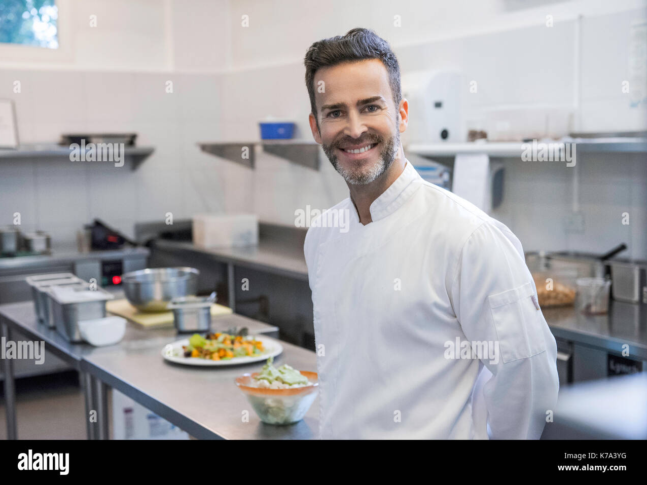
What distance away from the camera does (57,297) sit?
2342 mm

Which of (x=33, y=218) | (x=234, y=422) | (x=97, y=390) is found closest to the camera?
(x=234, y=422)

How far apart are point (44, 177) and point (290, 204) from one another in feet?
5.27

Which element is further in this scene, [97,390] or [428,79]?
[428,79]

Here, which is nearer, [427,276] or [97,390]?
[427,276]

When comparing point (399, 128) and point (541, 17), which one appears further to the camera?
point (541, 17)

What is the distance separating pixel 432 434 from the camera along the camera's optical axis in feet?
3.89

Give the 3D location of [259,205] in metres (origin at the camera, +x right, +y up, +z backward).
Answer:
(-0.45, 0.26, -4.94)

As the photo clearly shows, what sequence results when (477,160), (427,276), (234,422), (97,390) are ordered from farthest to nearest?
(477,160), (97,390), (234,422), (427,276)

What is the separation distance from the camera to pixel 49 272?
4.19m

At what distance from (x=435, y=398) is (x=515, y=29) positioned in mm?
2325

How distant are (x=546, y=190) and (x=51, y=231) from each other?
10.4 ft

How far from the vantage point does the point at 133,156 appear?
16.0 feet

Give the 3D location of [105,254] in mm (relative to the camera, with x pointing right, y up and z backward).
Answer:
(-1357, -76, -4384)

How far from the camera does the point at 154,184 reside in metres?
4.99

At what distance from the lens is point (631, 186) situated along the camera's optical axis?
106 inches

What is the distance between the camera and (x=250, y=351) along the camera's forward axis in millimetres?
2109

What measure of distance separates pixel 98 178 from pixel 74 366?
9.11ft

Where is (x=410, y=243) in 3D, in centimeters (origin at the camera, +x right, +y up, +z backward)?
(15, 0, -124)

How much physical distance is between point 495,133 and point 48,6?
125 inches

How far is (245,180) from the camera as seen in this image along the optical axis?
5.07 meters

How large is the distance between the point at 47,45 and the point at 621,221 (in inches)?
145

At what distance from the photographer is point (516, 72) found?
3098mm
